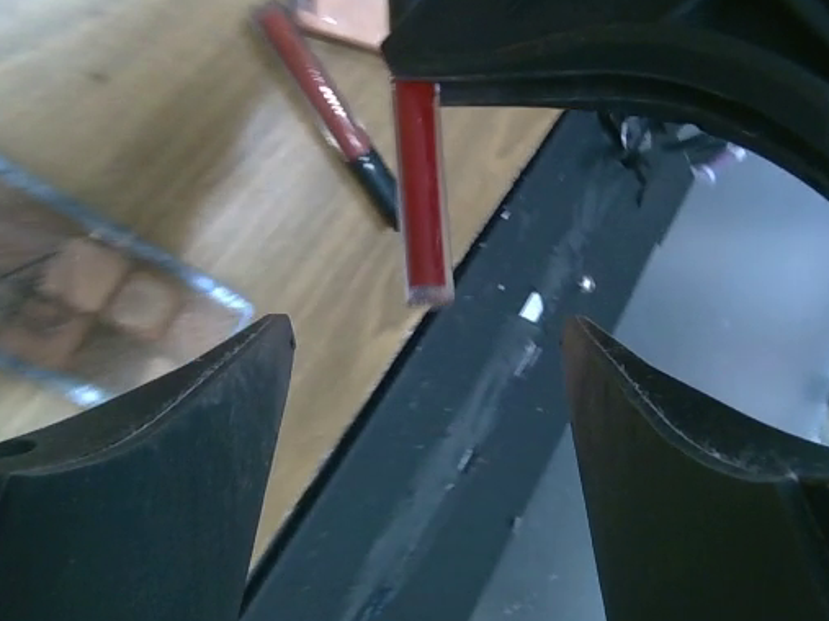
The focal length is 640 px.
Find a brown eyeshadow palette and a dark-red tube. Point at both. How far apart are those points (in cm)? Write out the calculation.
Brown eyeshadow palette: at (46, 293), depth ≈ 18.6 cm
Dark-red tube: at (421, 165), depth ≈ 17.0 cm
Offset in the image plane ≈ 11.6 cm
Depth offset = 18.6 − 17.0 = 1.6 cm
Straight-line distance = √(offset in the image plane² + depth offset²) = √(11.6² + 1.6²) = 11.7 cm
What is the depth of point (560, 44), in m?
0.139
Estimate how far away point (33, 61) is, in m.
0.186
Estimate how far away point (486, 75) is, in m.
0.160
